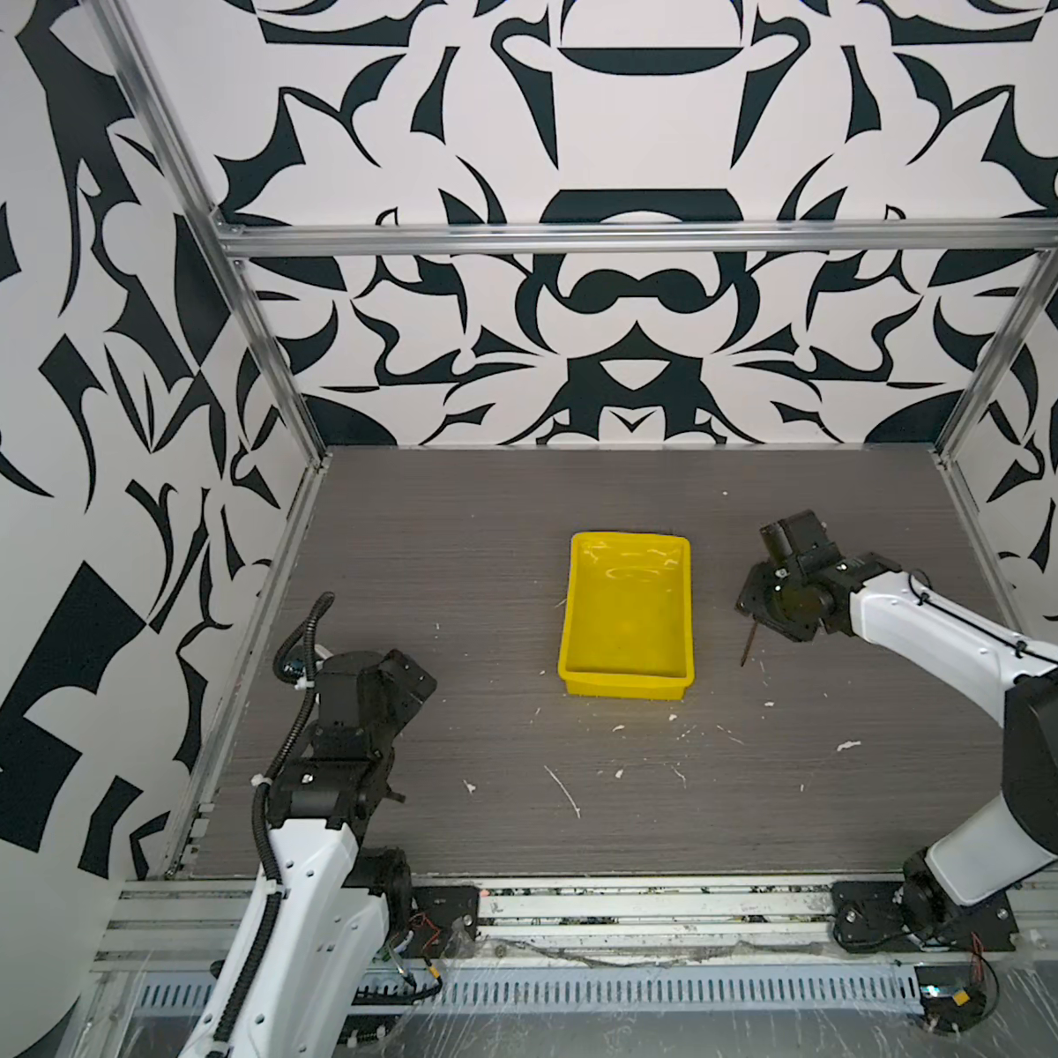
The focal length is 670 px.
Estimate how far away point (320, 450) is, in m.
1.269
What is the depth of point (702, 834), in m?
0.821
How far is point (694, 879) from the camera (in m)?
0.783
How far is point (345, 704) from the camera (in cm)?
61.4
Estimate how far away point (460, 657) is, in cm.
97.4
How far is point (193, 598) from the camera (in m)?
0.934
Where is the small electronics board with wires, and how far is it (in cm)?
(953, 994), 71.4 cm
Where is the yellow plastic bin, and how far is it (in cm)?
(625, 633), 99.2 cm
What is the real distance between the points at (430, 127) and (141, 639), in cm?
73.7
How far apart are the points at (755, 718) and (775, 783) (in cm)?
8.8
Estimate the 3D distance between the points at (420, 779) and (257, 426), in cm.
64.1
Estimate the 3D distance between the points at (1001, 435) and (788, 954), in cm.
87.0
